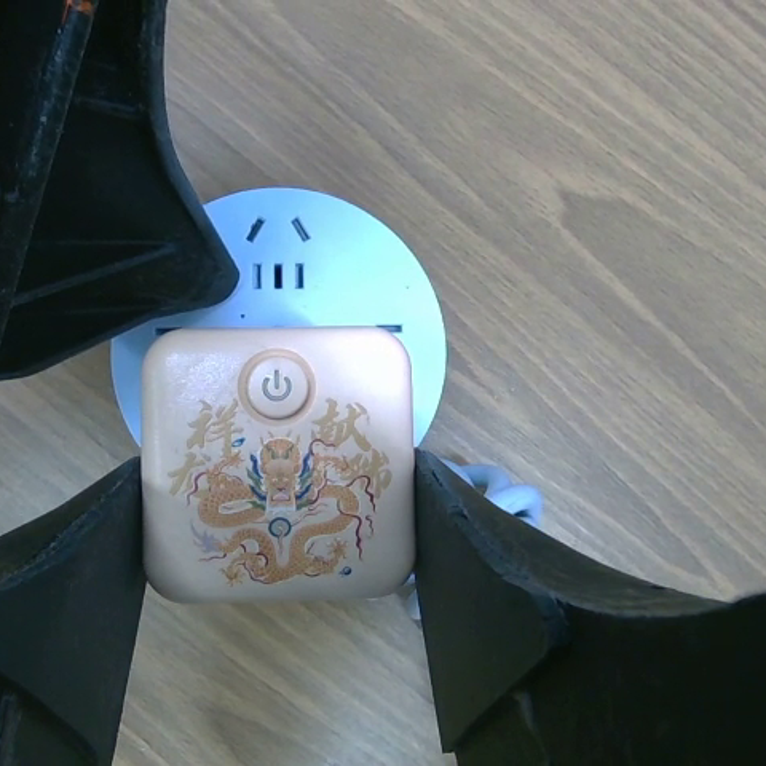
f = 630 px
With y measured downward from the top of the image, whose center has the lower y number, the round white socket hub or the power button at (278, 382)?
The round white socket hub
If a background remover erased everything farther away than the nearer of the power button at (278, 382) and the round white socket hub, would the power button at (278, 382) be erased?
No
Suppose the gripper picks items starting from the bottom of the frame and working up. Which of the round white socket hub or the power button at (278, 382) does it pick second?
The round white socket hub
Advising a photographer using on-camera flash on two matching objects: which risks being underexposed, the power button at (278, 382) or the round white socket hub?
The round white socket hub
